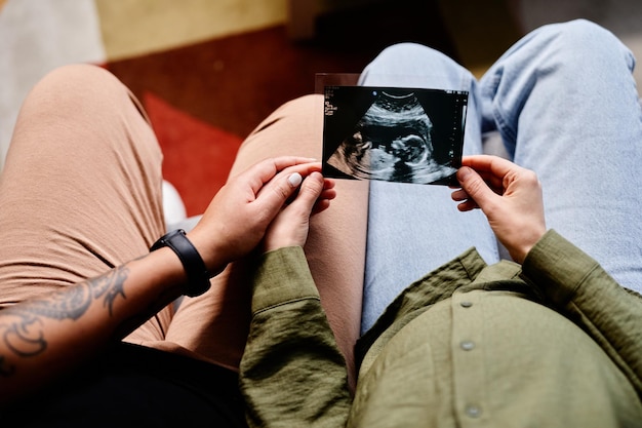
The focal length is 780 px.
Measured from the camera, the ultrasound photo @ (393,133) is 86.1 centimetres away.
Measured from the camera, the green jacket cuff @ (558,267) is 77.2 centimetres away.
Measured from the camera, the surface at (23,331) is 73.2 centimetres away.
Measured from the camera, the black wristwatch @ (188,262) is 79.7 centimetres away.
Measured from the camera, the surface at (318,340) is 78.8 centimetres away.
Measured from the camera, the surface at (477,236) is 93.8 centimetres away.
